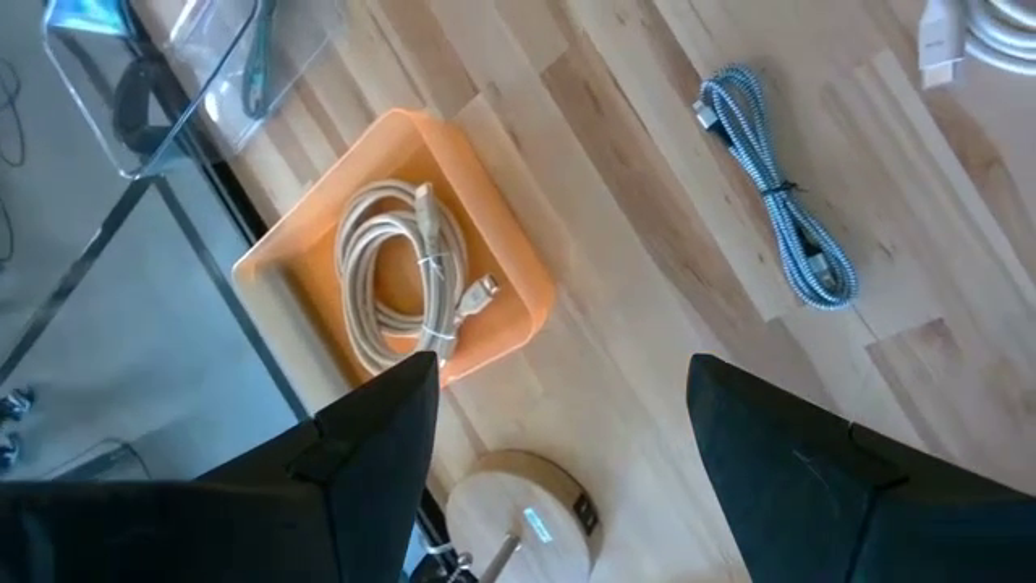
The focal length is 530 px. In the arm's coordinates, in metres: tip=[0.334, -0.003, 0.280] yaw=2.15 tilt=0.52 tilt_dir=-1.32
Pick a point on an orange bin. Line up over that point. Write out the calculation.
Orange bin: at (411, 148)
Spot straight below the gripper: (735, 255)
Offset right in the image ≈ -0.239 m
Offset up in the image ≈ 0.076 m
Image right, in the arm's axes = (cos(yaw), sin(yaw)) = (cos(2.15), sin(2.15)) = (-0.547, 0.837)
Image up, in the arm's axes = (-sin(yaw), cos(yaw)) = (-0.837, -0.547)
Move = offset right × image right + offset up × image up = -0.239 × (-0.547, 0.837) + 0.076 × (-0.837, -0.547) = (0.067, -0.242) m
Target = tip + move = (0.334, -0.003) + (0.067, -0.242) = (0.401, -0.245) m
Length of the move = √(0.067² + (-0.242)²) = 0.251 m
Lined up before moving (within 0.02 m)? 0.251 ≥ 0.02, so no
